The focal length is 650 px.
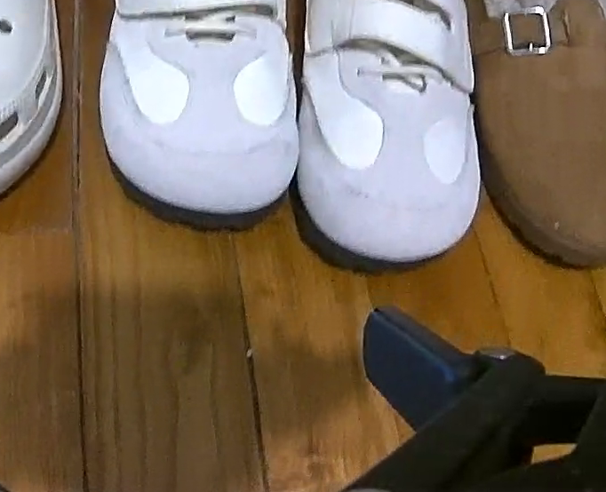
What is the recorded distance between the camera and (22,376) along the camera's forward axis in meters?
0.27

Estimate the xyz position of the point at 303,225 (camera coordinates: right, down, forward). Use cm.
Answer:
(0.0, -1.0, 32.8)

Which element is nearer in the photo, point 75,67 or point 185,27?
point 185,27

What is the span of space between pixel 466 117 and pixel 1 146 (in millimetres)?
229

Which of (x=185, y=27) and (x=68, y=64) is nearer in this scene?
(x=185, y=27)

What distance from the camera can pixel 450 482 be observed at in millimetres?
69

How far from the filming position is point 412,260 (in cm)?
31.5

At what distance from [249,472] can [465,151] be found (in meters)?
0.18

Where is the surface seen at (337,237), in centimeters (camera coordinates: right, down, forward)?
(1.6, -0.4, 30.2)

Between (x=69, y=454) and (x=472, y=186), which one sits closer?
(x=69, y=454)

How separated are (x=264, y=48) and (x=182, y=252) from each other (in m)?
0.10

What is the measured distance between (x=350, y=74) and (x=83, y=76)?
0.504 ft

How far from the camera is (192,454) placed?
271 millimetres

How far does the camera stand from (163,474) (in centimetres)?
26.3

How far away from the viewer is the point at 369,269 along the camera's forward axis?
1.060ft

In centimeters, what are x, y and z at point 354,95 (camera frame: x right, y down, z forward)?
(2.4, -6.8, 29.7)

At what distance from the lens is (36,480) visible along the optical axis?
0.25 m

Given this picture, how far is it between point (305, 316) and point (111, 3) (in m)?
0.23

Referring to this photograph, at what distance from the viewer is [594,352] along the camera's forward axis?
1.123ft

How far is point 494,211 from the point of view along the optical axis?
0.37m

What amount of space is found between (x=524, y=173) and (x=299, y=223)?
12.6cm
